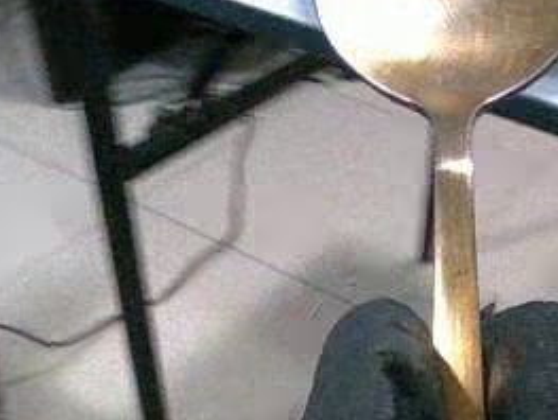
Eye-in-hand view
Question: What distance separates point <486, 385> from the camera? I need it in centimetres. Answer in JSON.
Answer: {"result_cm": 8.2}

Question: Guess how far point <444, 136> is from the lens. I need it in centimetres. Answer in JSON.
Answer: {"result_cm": 11.8}

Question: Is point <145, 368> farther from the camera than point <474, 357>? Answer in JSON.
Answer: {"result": true}

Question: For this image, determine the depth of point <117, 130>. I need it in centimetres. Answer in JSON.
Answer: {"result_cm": 75.1}

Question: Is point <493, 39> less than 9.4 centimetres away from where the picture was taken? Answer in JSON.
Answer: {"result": false}

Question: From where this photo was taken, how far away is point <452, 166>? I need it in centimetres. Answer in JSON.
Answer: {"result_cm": 11.5}

